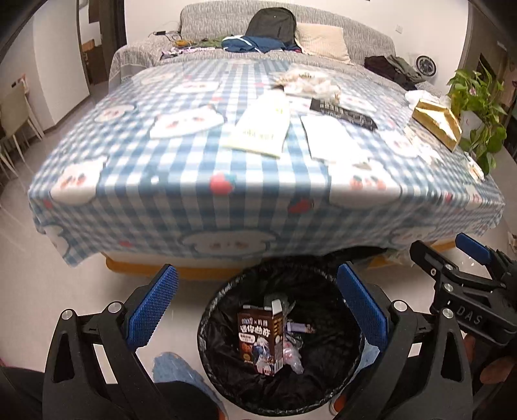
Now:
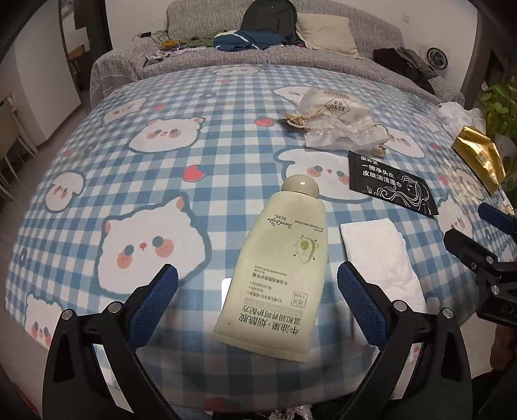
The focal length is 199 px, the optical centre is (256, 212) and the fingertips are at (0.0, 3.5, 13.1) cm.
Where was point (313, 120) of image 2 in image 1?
[290, 81]
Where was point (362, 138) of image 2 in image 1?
[321, 91]
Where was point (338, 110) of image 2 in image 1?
[307, 77]
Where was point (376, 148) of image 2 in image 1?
[332, 98]
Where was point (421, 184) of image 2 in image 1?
[366, 117]
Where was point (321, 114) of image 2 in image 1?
[295, 79]
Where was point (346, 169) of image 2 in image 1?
[308, 103]
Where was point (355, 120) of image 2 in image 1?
[319, 83]
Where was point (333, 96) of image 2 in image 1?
[305, 70]
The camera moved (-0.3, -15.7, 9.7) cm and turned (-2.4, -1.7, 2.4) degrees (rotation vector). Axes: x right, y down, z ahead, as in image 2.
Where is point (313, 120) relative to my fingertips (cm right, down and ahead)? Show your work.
Same point in image 1: (290, 81)
Lens distortion: too large to triangulate
Depth by eye ~ 20.4 cm
Right of the camera ~ 6.5 cm
Down from the camera ~ -10.5 cm
Offset = (right, down, depth) - fingertips = (6.5, -10.5, 20.4) - (0.0, 3.5, 13.1) = (6.5, -14.0, 7.3) cm
Would the fingertips close on that exact spot? no
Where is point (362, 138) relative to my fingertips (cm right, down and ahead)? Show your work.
Same point in image 1: (321, 91)
Lens distortion: too large to triangulate
Depth by eye ~ 19.8 cm
Right of the camera ~ 12.3 cm
Down from the camera ~ -8.6 cm
Offset = (right, down, depth) - fingertips = (12.3, -8.6, 19.8) - (0.0, 3.5, 13.1) = (12.3, -12.1, 6.7) cm
Would the fingertips close on that exact spot? no
